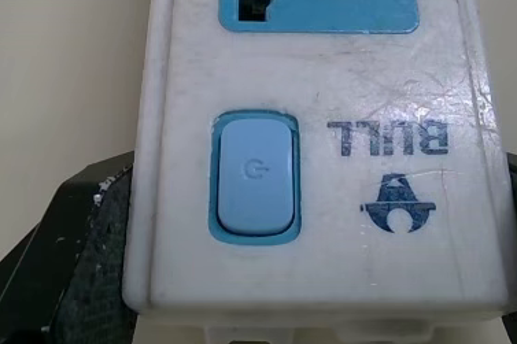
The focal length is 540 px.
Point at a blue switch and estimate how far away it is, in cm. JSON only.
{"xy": [255, 207], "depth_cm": 7.6}
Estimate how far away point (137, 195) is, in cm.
7.8
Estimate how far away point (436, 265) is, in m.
0.07
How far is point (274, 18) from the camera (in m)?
0.09
